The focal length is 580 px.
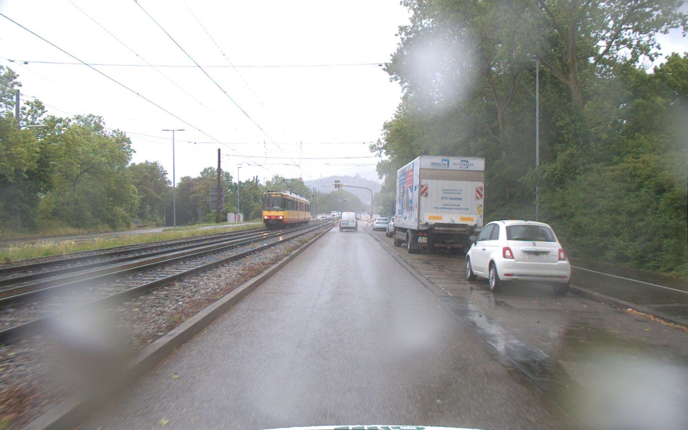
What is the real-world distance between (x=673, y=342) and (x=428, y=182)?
49.7ft

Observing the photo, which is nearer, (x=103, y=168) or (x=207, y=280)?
(x=207, y=280)

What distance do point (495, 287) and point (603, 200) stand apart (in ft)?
29.2

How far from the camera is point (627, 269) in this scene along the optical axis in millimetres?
16385

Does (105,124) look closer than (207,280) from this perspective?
No

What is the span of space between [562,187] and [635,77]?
5.86 metres

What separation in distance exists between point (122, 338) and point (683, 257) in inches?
550

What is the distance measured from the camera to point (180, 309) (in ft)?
27.8

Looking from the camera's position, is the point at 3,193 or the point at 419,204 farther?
the point at 3,193

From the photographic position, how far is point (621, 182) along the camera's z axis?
18.8m

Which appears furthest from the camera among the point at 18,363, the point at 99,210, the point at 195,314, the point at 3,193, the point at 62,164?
the point at 99,210

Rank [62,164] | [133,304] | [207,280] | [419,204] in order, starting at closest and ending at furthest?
1. [133,304]
2. [207,280]
3. [419,204]
4. [62,164]

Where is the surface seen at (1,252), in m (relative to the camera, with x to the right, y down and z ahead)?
(-10.24, 1.16, 17.02)

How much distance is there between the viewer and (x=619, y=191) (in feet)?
59.3

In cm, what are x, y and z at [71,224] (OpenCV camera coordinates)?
(-2978, 127, 6204)

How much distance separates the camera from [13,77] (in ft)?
138

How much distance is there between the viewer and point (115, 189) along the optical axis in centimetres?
6515

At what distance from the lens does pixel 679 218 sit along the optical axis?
14680 mm

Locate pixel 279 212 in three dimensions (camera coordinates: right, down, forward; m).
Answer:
(-6.98, 0.06, 57.43)

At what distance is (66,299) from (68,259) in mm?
10450

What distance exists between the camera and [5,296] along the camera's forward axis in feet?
32.7

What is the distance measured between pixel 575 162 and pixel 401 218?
8195 mm

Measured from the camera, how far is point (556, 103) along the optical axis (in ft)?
112
